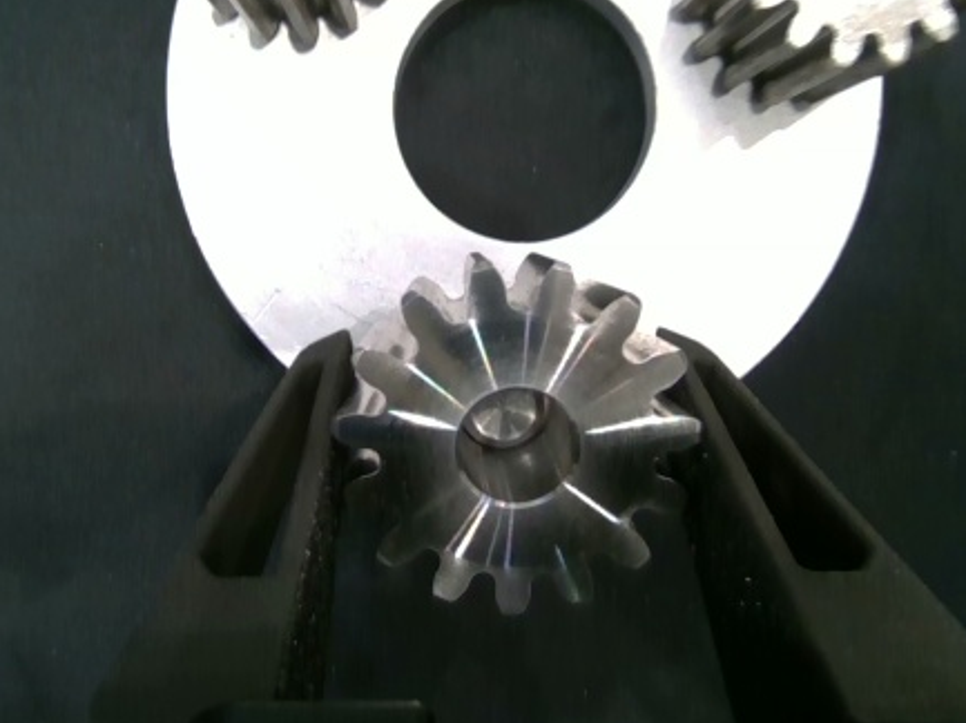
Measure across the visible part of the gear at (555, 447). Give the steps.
True size ~ 4.5 cm
Edge pixels: (361, 385), (679, 488)
Size in the image = sqrt((679 - 361)**2 + (488 - 385)**2) = 334 px
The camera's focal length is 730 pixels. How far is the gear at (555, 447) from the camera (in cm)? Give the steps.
Depth = focal length * true size / size in the image = 730 * 4.5 / 334 = 9.8 cm
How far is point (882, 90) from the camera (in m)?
0.14
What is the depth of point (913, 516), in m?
0.16
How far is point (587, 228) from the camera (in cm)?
14.1
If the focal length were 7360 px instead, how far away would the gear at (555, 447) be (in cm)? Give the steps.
Depth = focal length * true size / size in the image = 7360 * 4.5 / 334 = 99.2 cm
